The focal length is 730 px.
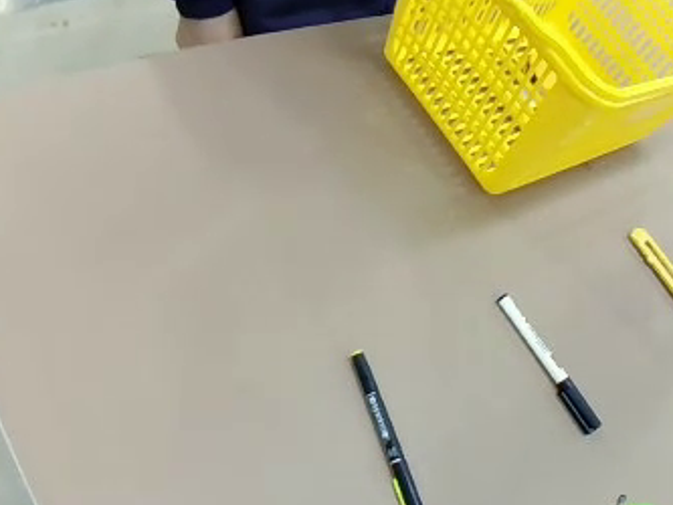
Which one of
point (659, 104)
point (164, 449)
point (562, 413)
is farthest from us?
point (659, 104)

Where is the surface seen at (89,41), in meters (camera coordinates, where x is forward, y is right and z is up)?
(1.796, -0.643, 0.558)

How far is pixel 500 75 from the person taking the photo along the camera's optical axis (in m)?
0.58

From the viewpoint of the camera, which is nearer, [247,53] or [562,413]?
[562,413]

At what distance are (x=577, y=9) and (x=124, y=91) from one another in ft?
1.78

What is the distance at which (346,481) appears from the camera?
486mm

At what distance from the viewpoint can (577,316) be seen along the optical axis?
2.073 feet

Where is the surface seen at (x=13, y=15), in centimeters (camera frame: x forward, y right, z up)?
(176.3, -86.1, 64.4)

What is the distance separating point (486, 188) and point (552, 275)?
0.333 feet

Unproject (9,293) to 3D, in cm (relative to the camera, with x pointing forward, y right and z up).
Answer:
(47.5, -22.8, -2.6)

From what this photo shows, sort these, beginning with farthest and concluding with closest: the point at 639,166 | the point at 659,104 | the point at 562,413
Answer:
the point at 639,166
the point at 659,104
the point at 562,413

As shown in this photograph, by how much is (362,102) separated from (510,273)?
0.21 metres

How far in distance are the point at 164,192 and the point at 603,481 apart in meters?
0.42

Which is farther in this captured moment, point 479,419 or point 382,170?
point 382,170

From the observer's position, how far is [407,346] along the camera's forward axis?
55.7cm

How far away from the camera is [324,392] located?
51.5cm

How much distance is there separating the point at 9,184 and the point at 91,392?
177mm

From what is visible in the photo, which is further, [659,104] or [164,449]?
[659,104]

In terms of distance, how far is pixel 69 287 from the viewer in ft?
1.61

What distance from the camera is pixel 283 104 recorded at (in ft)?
2.11

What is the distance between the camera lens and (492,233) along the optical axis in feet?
2.12

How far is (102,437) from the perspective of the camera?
447 mm

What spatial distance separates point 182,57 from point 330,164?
167 mm
